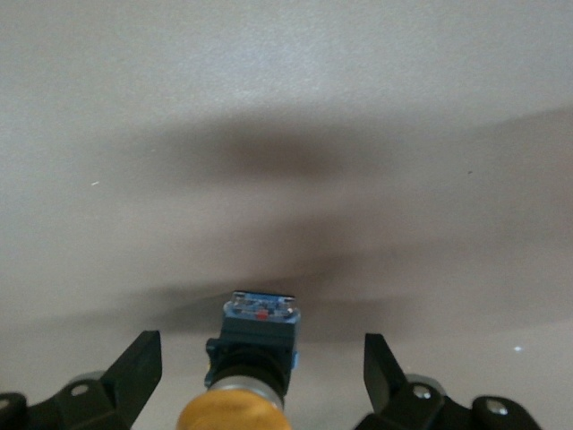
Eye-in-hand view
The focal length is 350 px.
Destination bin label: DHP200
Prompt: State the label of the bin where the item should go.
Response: The item should go in the bin labelled DHP200.

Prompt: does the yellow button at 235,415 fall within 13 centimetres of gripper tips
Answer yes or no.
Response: yes

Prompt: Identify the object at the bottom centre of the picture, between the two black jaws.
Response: It looks like a push-button switch with a round yellow cap, a metal ring and a dark body with a clear end.

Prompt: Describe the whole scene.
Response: Two black gripper jaws reach in from the bottom corners, with a yellow-capped component between them. Behind them is a mostly bare, pale grey surface with soft brownish shadows and a few tiny specks.

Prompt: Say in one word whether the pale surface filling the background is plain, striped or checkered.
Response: Plain

